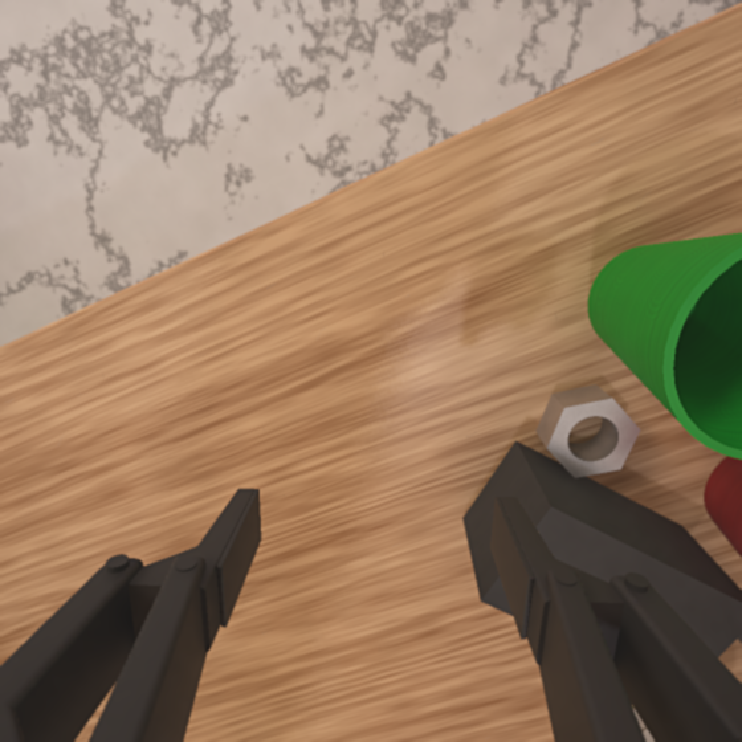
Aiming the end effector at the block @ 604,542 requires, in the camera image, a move down.
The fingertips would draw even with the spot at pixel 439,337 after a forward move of 11.5 cm.
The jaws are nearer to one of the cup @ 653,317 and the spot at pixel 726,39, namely the cup @ 653,317.
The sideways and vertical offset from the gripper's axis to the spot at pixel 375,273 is 0.2 cm left and 6.2 cm up.
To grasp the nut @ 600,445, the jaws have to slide right.
